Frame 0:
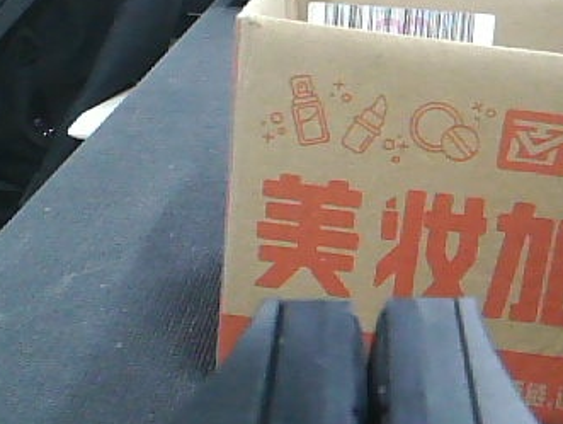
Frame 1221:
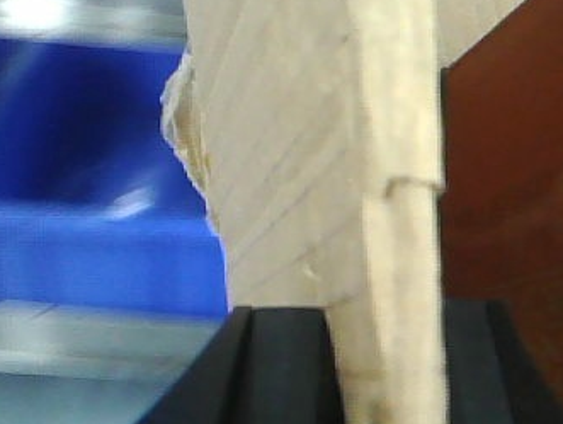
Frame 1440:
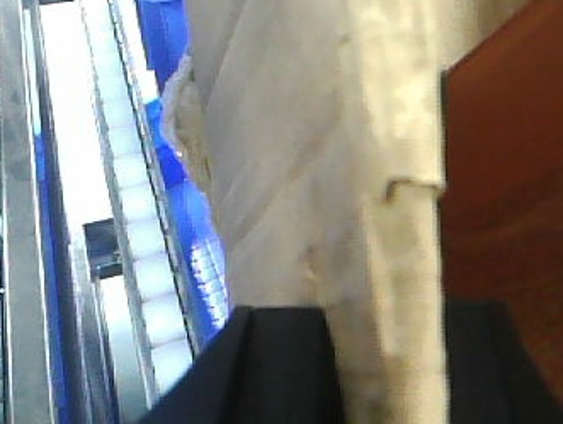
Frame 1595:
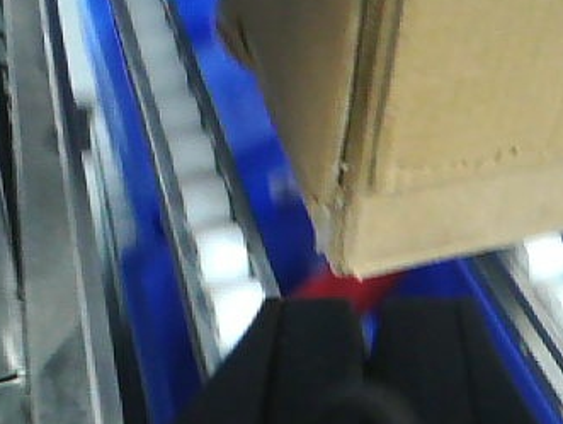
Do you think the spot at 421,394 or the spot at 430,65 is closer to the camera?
The spot at 421,394.
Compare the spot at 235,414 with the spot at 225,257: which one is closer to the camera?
The spot at 235,414.
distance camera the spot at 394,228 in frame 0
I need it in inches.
Approximately 12.5 in.
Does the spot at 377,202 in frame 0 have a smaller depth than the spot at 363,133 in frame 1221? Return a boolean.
False
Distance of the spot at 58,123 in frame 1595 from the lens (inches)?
Approximately 15.7 in.
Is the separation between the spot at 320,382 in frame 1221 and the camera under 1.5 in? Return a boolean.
False
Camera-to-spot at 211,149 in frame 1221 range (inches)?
Approximately 7.9 in.
